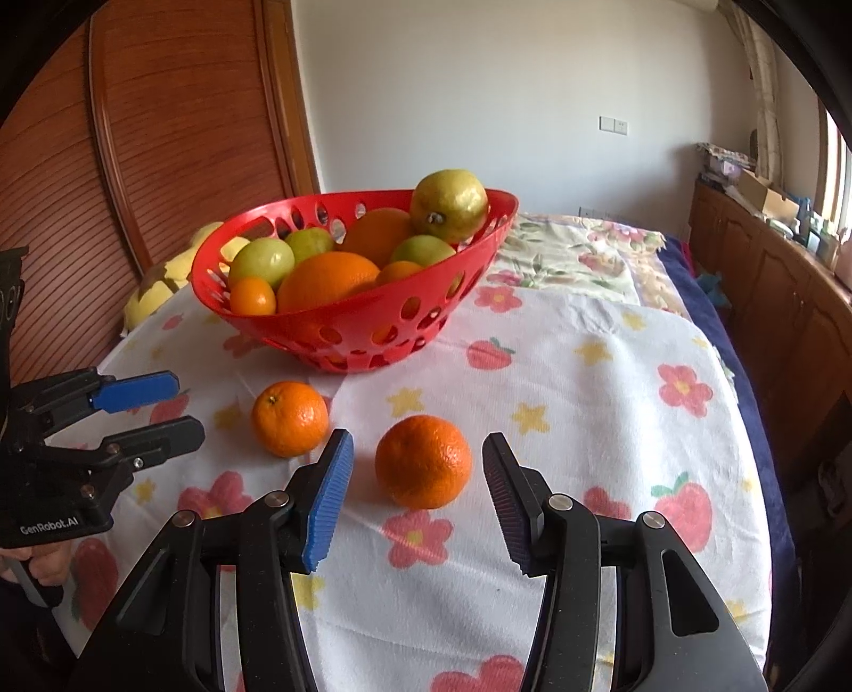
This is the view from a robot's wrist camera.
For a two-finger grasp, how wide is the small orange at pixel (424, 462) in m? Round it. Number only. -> 0.04
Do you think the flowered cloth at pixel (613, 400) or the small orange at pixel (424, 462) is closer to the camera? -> small orange
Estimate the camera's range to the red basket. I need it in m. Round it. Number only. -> 0.16
